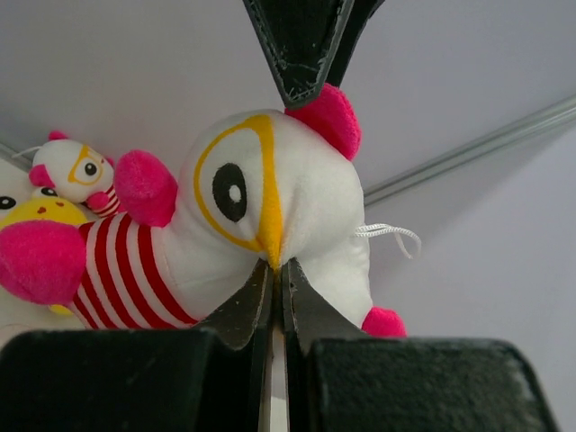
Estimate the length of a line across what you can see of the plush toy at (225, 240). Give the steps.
Actual span ~ 16.5 cm
Edge pixels: (8, 290), (363, 210)
Span in the image = sqrt((363 - 8)**2 + (290 - 210)**2) = 364 px
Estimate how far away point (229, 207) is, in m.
0.142
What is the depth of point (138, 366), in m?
0.032
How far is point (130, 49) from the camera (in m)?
0.514
